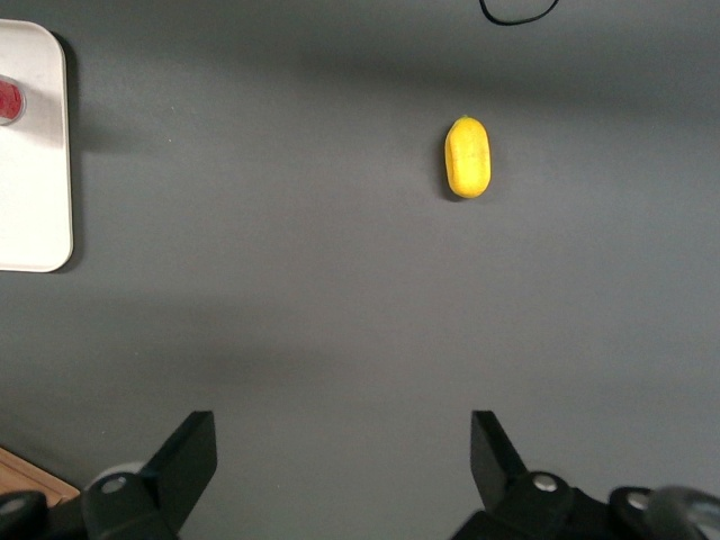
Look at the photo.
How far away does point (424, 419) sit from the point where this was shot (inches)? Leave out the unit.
22.0
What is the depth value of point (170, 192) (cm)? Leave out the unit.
49.5
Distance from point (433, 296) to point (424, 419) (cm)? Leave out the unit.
16.2
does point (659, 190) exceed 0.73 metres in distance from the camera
no
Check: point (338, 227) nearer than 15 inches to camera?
no
